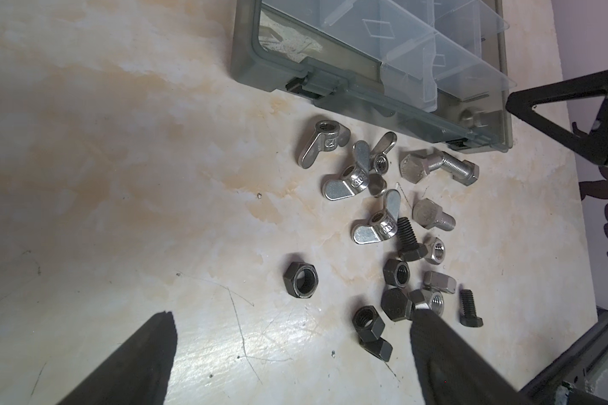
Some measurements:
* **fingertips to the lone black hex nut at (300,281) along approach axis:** 8.1 centimeters
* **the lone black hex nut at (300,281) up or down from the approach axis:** down
